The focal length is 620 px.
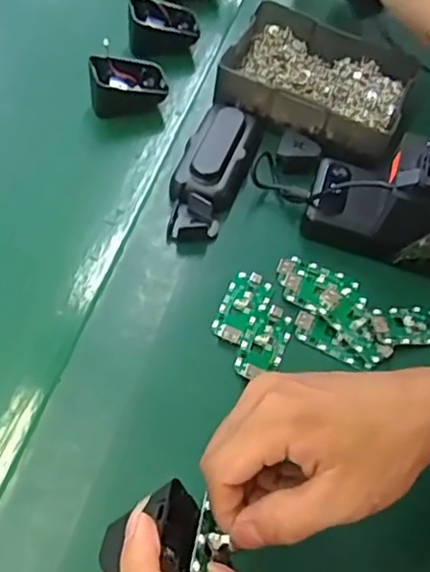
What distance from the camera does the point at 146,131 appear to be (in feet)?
1.915

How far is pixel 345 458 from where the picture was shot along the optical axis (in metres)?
0.270

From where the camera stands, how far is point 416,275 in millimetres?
501

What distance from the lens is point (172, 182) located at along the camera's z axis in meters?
0.498

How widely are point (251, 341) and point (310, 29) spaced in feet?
1.065

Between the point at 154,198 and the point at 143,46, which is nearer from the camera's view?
the point at 154,198

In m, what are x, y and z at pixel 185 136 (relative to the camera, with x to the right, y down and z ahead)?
(-0.026, -0.128, 0.546)

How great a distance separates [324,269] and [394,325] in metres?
0.069

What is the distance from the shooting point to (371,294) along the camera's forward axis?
1.561 ft

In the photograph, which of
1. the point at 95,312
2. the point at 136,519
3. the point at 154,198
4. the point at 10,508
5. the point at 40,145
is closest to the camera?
the point at 136,519

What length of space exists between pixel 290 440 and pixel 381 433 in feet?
0.136

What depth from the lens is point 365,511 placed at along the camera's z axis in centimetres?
27.0

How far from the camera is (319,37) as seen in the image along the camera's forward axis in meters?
0.600

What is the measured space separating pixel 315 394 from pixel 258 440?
3.3 cm

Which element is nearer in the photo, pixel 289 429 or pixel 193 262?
pixel 289 429

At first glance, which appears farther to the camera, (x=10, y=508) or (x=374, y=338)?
(x=374, y=338)

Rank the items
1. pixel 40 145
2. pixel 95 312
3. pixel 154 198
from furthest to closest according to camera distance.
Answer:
1. pixel 40 145
2. pixel 154 198
3. pixel 95 312

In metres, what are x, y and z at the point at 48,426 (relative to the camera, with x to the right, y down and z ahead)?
(-0.108, 0.092, 0.390)

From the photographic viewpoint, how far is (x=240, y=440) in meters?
0.270

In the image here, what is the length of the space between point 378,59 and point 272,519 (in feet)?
1.565

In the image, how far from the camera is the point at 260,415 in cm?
27.0

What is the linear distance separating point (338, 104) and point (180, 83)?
15.1 cm

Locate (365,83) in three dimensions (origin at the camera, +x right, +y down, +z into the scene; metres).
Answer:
(0.137, -0.184, 0.591)
